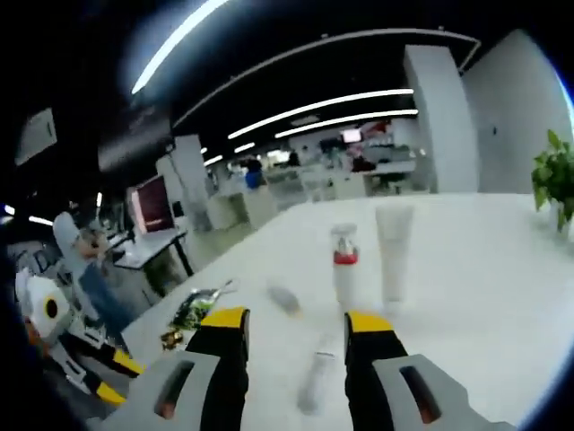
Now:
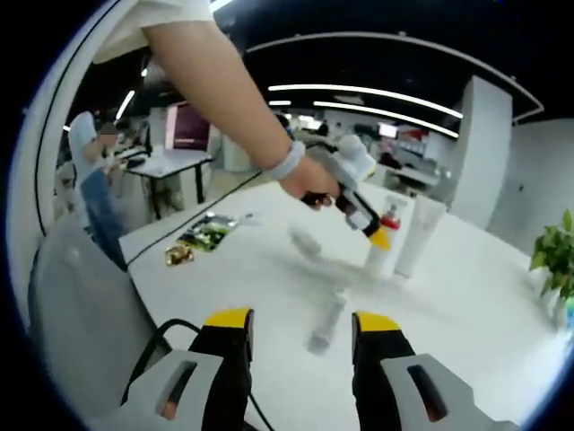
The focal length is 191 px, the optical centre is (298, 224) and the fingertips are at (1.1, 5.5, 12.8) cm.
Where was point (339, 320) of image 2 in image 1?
[326, 375]
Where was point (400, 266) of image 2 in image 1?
[388, 292]
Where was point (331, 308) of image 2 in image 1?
[318, 363]
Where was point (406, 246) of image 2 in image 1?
[386, 267]
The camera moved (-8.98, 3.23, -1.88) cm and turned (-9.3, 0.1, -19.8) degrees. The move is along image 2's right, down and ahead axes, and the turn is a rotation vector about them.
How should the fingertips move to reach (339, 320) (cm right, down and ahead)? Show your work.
Match in image 1: (326, 375)
Lens distortion: too large to triangulate
Depth: about 26.6 cm
Right of the camera: about 6.4 cm
Down from the camera: about 14.9 cm
From the fingertips = (right, down, depth) - fingertips = (6.4, 14.9, 26.6) - (1.1, 5.5, 12.8) = (5.3, 9.4, 13.8) cm
Is that point where the fingertips would close? no
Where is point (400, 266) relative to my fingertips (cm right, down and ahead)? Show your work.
Match in image 1: (388, 292)
Lens distortion: too large to triangulate
Depth: about 32.0 cm
Right of the camera: about 19.4 cm
Down from the camera: about 7.9 cm
From the fingertips = (right, down, depth) - fingertips = (19.4, 7.9, 32.0) - (1.1, 5.5, 12.8) = (18.3, 2.4, 19.2) cm
Is that point where the fingertips would close? no
